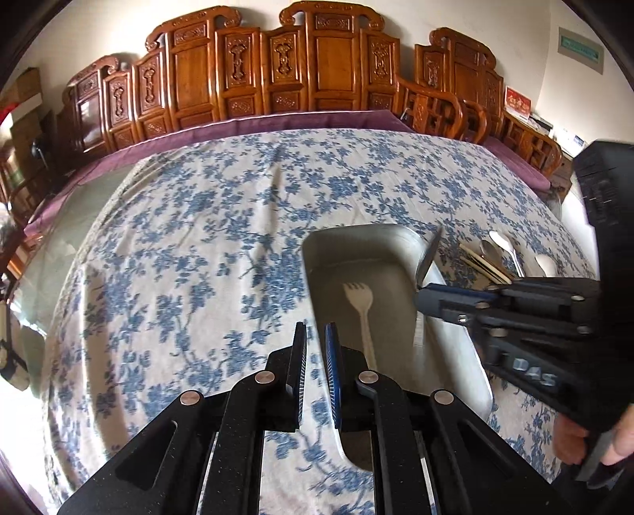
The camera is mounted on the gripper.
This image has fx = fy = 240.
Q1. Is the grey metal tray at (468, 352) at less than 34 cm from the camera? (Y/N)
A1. Y

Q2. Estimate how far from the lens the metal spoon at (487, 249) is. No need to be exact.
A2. ~28 cm

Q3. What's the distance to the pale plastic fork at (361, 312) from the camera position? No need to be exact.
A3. ~24 cm

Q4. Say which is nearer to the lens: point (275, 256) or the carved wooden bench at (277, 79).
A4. point (275, 256)

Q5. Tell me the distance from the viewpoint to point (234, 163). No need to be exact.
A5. ~43 cm

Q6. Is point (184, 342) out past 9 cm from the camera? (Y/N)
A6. Y

